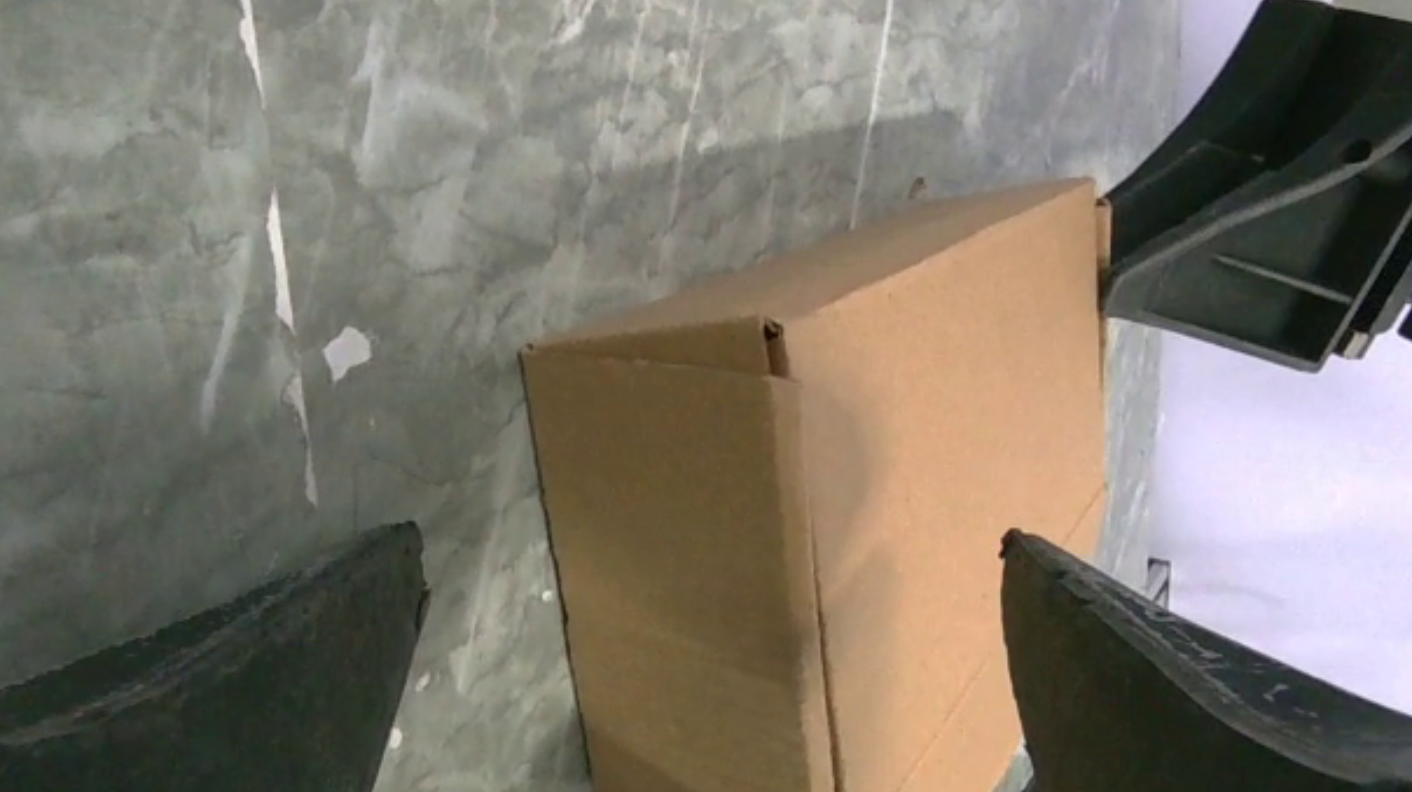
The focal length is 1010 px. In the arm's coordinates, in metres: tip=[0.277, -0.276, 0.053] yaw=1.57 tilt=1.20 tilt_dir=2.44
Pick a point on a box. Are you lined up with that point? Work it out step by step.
Box: pixel (819, 421)
Where the gripper would land, going straight down: (704, 547)
Error right in the image ≈ 0.011 m
Error up in the image ≈ 0.019 m
Image right, in the arm's axes = (cos(yaw), sin(yaw)) = (cos(1.57), sin(1.57)) = (0.001, 1.000)
Image up, in the arm's axes = (-sin(yaw), cos(yaw)) = (-1.000, 0.001)
Move = error right * image right + error up * image up = 0.011 * (0.001, 1.000) + 0.019 * (-1.000, 0.001) = (-0.019, 0.011) m
New position = tip + move = (0.277, -0.276) + (-0.019, 0.011) = (0.258, -0.265) m
Distance to move = sqrt((-0.019)^2 + 0.011^2) = 0.022 m
Lined up (within 0.02 m)? 0.022 >= 0.02, so no
